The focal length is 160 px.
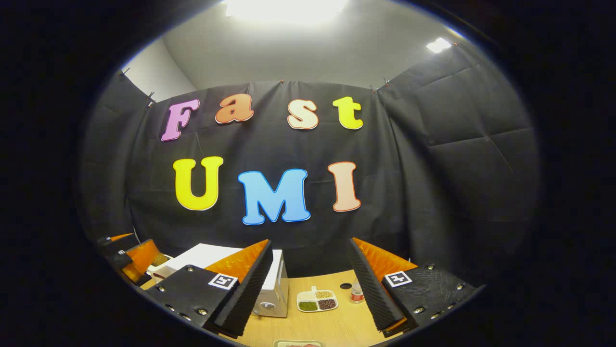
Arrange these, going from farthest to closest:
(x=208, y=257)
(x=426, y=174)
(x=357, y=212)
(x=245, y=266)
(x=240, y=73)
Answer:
(x=240, y=73) → (x=357, y=212) → (x=426, y=174) → (x=208, y=257) → (x=245, y=266)

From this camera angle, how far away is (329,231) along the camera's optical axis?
2.536 feet

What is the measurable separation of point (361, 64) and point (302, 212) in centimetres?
210.6

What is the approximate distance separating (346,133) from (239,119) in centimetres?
63.2

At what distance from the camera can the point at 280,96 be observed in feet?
2.722

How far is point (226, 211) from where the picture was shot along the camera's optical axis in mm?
696

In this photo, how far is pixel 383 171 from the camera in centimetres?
82.0

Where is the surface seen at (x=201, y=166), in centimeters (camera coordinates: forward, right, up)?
(68.4, -57.8, 6.2)

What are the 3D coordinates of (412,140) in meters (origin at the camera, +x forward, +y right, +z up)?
(0.684, 0.567, 0.224)

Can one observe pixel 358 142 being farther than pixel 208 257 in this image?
Yes

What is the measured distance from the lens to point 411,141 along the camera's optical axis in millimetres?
687

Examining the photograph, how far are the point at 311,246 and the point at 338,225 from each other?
192mm

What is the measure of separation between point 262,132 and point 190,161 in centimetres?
45.0

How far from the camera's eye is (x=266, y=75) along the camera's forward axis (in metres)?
1.538

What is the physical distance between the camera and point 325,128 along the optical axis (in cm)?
84.4

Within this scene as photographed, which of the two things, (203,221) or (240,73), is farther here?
(240,73)

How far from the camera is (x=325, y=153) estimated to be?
824 millimetres

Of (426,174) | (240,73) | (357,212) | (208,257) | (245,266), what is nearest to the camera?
(245,266)

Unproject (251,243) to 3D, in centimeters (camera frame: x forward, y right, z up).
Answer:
(70.1, -30.0, -39.7)

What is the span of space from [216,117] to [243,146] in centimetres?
29.8

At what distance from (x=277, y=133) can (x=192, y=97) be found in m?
0.736

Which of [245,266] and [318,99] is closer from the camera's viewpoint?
[245,266]

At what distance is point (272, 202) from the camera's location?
74.8 centimetres
